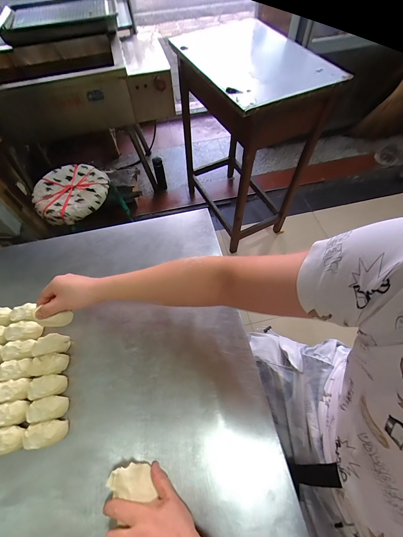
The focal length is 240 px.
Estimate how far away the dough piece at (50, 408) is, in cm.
47.7
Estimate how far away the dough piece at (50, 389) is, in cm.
49.7
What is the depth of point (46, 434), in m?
0.437
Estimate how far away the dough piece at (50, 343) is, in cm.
53.6
